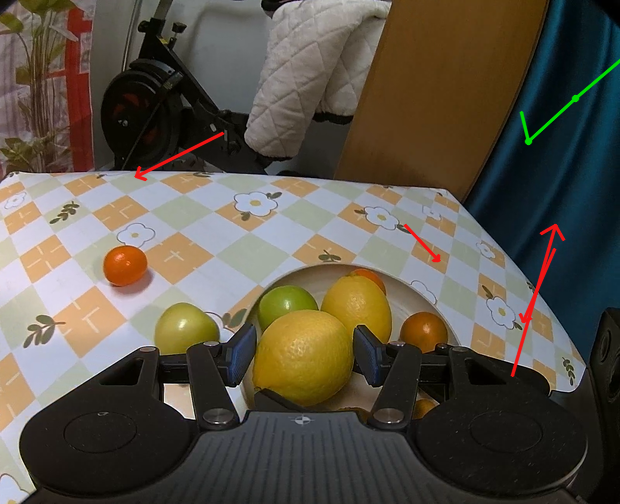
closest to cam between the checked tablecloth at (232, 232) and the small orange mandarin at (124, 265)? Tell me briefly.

The small orange mandarin.

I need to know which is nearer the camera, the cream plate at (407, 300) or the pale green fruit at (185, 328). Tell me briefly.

Going with the pale green fruit.

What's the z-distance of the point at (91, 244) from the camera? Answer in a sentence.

I'd say 24.4 cm.

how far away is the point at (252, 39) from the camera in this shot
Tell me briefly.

Roughly 91.4 cm.

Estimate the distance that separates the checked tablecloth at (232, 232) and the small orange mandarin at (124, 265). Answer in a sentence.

I'd say 12.7 cm.

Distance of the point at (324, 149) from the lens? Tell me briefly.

112.0 cm or so.

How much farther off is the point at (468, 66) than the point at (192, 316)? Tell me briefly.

Estimated 22.4 cm.

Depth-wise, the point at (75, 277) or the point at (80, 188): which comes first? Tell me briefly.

the point at (75, 277)

